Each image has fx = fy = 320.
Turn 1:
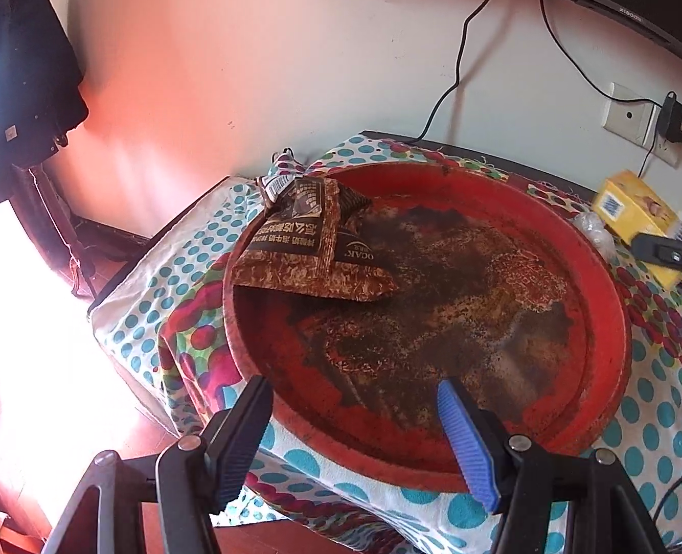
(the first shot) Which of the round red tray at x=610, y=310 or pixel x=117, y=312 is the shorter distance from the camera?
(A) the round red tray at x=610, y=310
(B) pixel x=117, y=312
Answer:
A
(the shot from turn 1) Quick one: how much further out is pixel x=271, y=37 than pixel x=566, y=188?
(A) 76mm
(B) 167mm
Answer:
A
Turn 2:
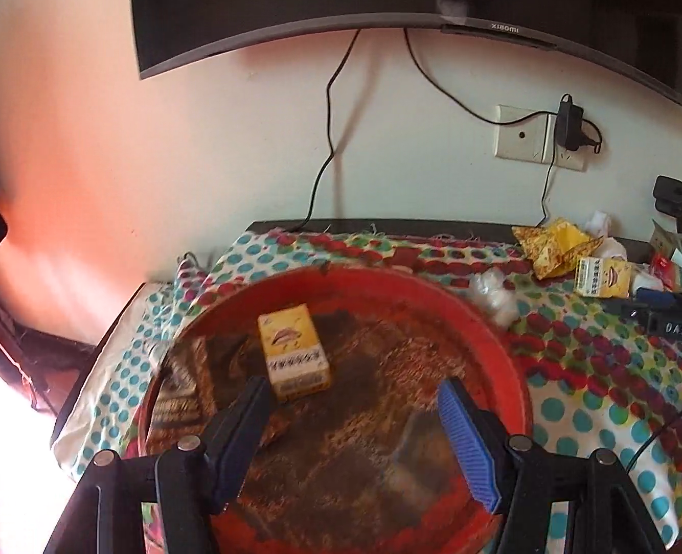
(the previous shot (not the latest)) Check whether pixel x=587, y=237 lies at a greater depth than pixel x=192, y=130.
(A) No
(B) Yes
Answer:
A
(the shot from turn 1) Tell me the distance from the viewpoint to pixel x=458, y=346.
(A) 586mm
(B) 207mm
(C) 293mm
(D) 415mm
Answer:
B
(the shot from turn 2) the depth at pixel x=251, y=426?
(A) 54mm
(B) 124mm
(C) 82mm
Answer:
C
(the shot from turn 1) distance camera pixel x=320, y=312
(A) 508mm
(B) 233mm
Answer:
B
